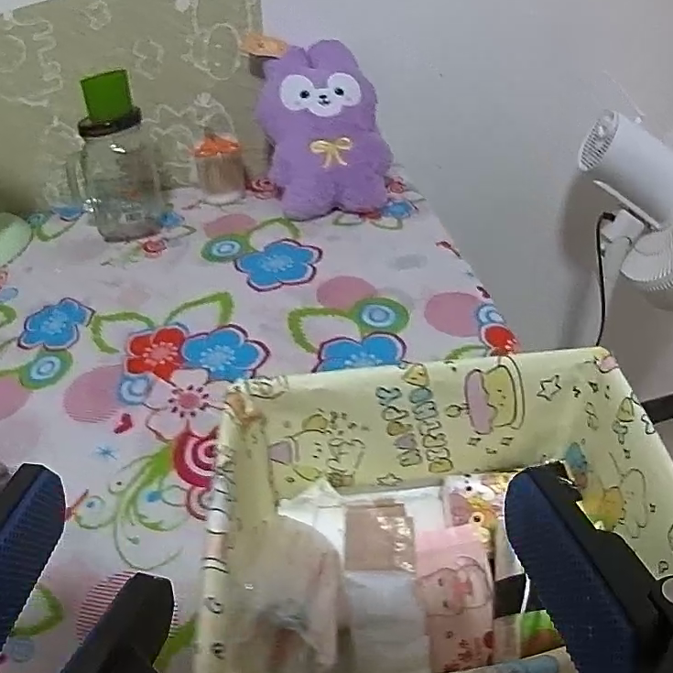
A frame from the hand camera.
> At what distance from the camera does the yellow cartoon-print fabric basket seen at 402,424 appear? No need to be exact.
0.27 m.
> What would you say the width of the purple plush seen at 315,106 is? No need to be exact.
0.12 m.
